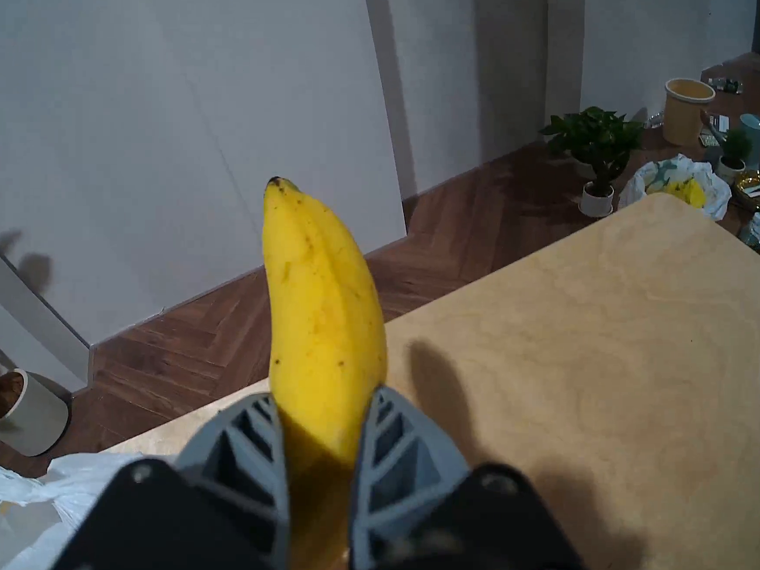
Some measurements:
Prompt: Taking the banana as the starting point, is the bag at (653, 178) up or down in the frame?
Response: up

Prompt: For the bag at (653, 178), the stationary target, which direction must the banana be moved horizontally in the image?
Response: right

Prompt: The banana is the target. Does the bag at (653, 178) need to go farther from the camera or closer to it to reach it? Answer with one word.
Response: closer

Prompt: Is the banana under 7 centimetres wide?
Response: yes

